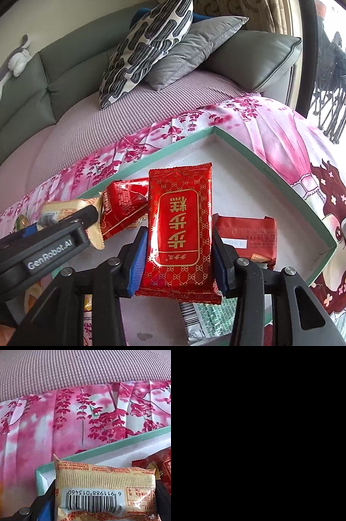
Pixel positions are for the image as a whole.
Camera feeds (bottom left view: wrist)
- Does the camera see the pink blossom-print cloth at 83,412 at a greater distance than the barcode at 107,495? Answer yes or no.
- Yes
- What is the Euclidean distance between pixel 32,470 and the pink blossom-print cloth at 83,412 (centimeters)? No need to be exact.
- 11 centimeters
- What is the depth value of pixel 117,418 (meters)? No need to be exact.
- 0.20 meters
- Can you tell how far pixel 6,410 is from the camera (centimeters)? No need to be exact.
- 23 centimeters
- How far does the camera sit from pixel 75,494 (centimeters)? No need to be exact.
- 8 centimeters
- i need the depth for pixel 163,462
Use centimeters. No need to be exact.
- 11 centimeters
